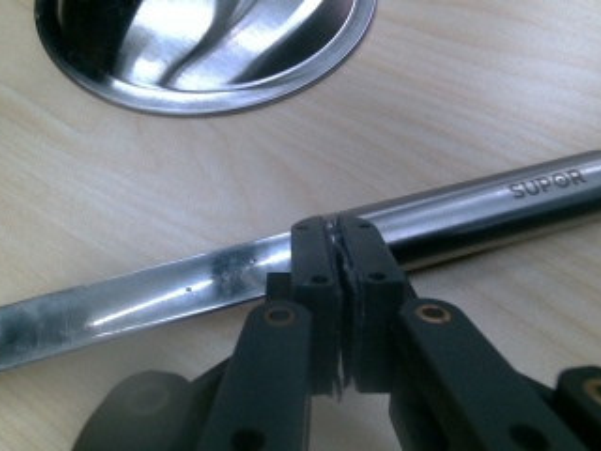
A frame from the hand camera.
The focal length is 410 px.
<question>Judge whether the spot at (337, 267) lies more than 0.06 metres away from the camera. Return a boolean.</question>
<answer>true</answer>
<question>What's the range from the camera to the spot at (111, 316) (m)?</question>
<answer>0.089 metres</answer>
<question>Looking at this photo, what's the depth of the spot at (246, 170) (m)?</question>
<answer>0.140 metres</answer>
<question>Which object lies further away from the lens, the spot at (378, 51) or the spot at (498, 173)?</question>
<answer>the spot at (378, 51)</answer>
